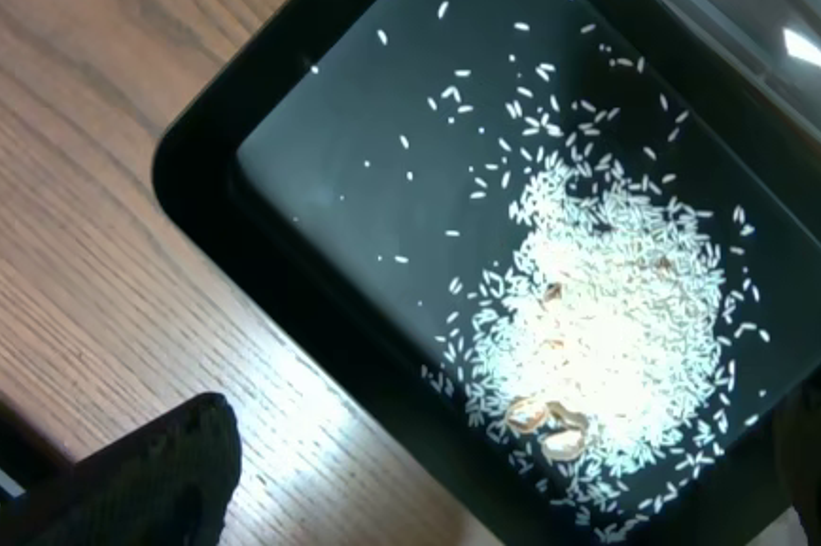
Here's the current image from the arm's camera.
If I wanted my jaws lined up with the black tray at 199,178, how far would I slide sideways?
Left 126 millimetres.
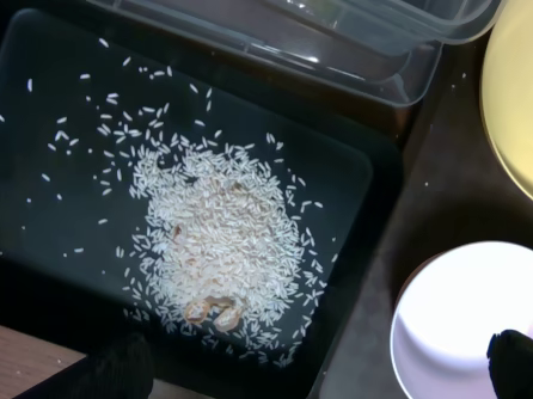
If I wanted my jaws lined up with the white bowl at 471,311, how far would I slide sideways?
Right 111 millimetres.
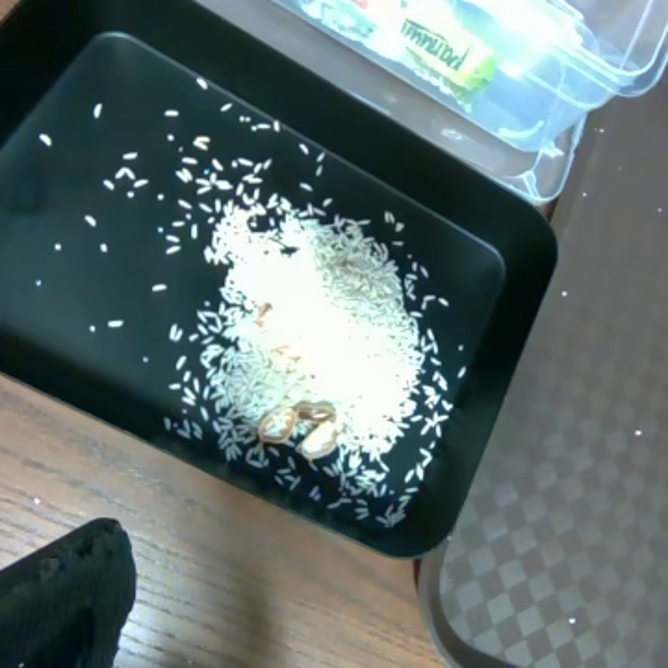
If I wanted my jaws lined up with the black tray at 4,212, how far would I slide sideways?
Left 185 millimetres.
